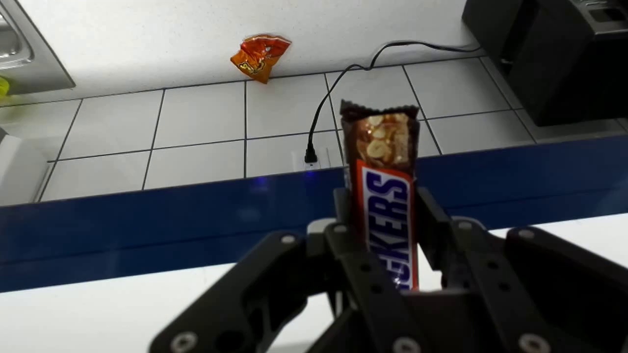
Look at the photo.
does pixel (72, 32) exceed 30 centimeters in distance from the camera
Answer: yes
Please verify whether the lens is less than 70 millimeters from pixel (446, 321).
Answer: no
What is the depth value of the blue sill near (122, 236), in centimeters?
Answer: 26.2
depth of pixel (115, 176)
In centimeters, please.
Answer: 73.2
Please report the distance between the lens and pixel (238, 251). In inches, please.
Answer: 9.9
